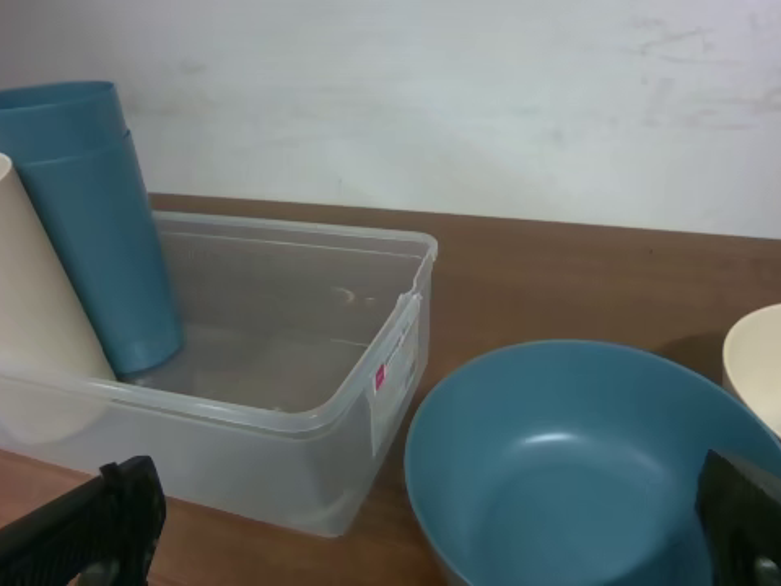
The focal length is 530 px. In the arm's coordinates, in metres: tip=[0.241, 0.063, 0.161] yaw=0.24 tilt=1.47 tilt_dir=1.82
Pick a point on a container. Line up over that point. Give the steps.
Container: pixel (264, 430)
Spot straight below the gripper: below the picture
Error right in the picture ≈ -0.070 m
Error up in the picture ≈ 0.100 m
Picture right, in the arm's axes = (cos(yaw), sin(yaw)) = (cos(0.24), sin(0.24)) = (0.971, 0.238)
Picture up, in the arm's axes = (-sin(yaw), cos(yaw)) = (-0.238, 0.971)
Move = error right × picture right + error up × picture up = -0.070 × (0.971, 0.238) + 0.100 × (-0.238, 0.971) = (-0.092, 0.080) m
New position = tip + move = (0.241, 0.063) + (-0.092, 0.080) = (0.149, 0.143) m
Length of the move = √((-0.092)² + 0.080²) = 0.122 m
Already lined up (within 0.02 m)? 0.122 ≥ 0.02, so no
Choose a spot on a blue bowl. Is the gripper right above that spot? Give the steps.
Blue bowl: pixel (568, 430)
Spot straight below the gripper: below the picture
Error right in the picture ≈ 0.080 m
Error up in the picture ≈ 0.166 m
Picture right, in the arm's axes = (cos(yaw), sin(yaw)) = (cos(0.24), sin(0.24)) = (0.971, 0.238)
Picture up, in the arm's axes = (-sin(yaw), cos(yaw)) = (-0.238, 0.971)
Move = error right × picture right + error up × picture up = 0.080 × (0.971, 0.238) + 0.166 × (-0.238, 0.971) = (0.038, 0.180) m
New position = tip + move = (0.241, 0.063) + (0.038, 0.180) = (0.279, 0.243) m
Length of the move = √(0.038² + 0.180²) = 0.184 m
Lined up (within 0.02 m)? 0.184 ≥ 0.02, so no
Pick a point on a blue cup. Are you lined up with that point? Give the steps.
Blue cup: pixel (54, 121)
Spot straight below the gripper: below the picture
Error right in the picture ≈ -0.211 m
Error up in the picture ≈ 0.242 m
Picture right, in the arm's axes = (cos(yaw), sin(yaw)) = (cos(0.24), sin(0.24)) = (0.971, 0.238)
Picture up, in the arm's axes = (-sin(yaw), cos(yaw)) = (-0.238, 0.971)
Move = error right × picture right + error up × picture up = -0.211 × (0.971, 0.238) + 0.242 × (-0.238, 0.971) = (-0.262, 0.185) m
New position = tip + move = (0.241, 0.063) + (-0.262, 0.185) = (-0.021, 0.248) m
Length of the move = √((-0.262)² + 0.185²) = 0.321 m
Lined up (within 0.02 m)? 0.321 ≥ 0.02, so no
